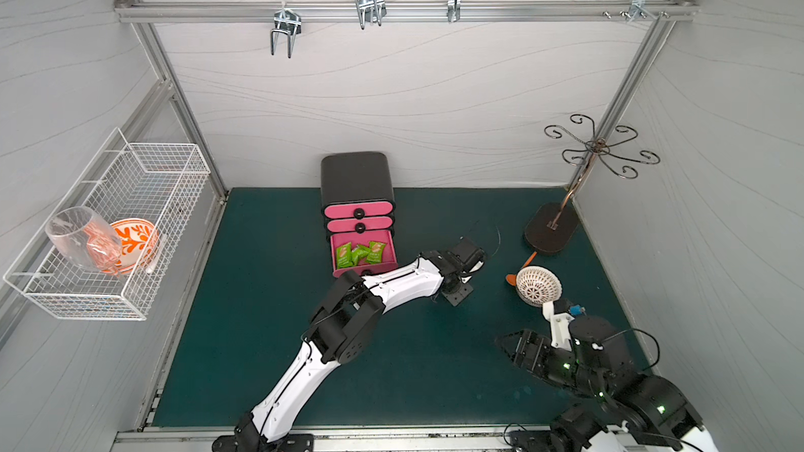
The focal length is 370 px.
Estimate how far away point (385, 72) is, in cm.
95.7
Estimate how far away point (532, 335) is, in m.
0.646
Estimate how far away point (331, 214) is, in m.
0.979
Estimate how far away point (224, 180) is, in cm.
124.7
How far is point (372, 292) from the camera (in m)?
0.603
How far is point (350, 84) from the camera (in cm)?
97.6
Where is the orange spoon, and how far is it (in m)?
(511, 278), 1.011 m
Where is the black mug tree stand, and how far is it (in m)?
(552, 226), 1.122 m
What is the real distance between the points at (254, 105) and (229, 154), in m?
0.212
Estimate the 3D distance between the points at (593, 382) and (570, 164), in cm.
47.0
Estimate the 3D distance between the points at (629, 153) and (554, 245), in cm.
31.9
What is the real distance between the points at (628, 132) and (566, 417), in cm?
68.7
